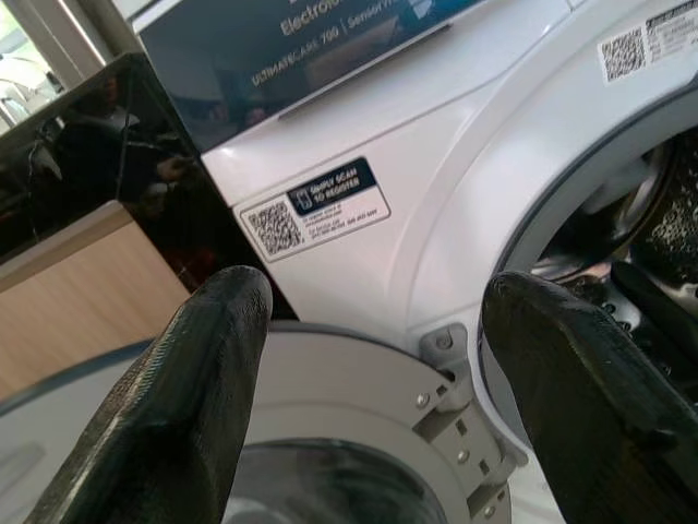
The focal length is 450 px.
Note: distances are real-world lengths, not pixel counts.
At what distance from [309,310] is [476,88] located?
20.2 centimetres

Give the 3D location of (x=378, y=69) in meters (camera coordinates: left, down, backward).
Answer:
(-0.015, -0.116, -0.267)

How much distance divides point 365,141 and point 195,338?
0.241 m

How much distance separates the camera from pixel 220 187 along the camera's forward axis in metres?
0.329

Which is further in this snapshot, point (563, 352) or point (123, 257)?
point (123, 257)

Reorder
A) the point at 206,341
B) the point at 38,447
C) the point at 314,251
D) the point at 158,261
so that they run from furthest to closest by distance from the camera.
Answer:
the point at 158,261 > the point at 314,251 > the point at 38,447 > the point at 206,341

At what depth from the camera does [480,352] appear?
36.8cm

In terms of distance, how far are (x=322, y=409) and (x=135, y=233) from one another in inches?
13.14

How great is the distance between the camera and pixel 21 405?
0.239 m

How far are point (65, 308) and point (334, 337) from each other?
449mm

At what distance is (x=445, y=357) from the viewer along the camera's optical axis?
0.368 m

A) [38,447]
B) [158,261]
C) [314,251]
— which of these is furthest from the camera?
[158,261]

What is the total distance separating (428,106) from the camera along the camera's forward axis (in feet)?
0.895

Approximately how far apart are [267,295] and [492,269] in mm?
259

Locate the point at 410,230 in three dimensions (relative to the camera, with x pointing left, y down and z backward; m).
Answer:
(-0.040, -0.022, -0.313)

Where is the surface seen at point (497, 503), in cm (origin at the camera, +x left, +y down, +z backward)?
(-13.2, 22.1, -40.9)

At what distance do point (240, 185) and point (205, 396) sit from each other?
0.921 feet

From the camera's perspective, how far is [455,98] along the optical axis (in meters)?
0.269

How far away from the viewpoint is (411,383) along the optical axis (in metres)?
0.330

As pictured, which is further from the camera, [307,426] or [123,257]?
[123,257]

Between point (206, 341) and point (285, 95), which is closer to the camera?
point (206, 341)

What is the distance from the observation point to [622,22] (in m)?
0.249

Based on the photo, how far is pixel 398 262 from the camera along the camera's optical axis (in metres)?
0.327
